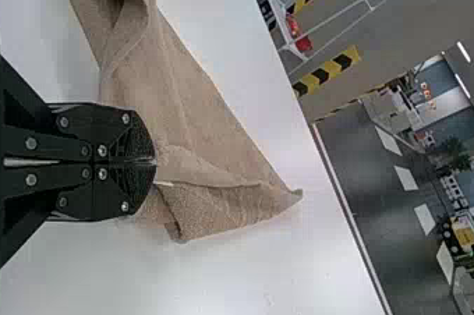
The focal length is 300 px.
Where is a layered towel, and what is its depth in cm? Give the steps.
Pixel: (229, 193)
Edges: (77, 14), (236, 228)
Size in pixels = √((236 − 77)² + (228 − 14)²) = 267 px
Physical size ≈ 27.9 cm
Depth = focal length × physical size / size in pixels = 300 × 27.9 / 267 = 31.3 cm
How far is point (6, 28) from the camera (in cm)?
25.3
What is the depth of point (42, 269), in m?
0.198
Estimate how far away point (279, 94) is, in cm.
60.9
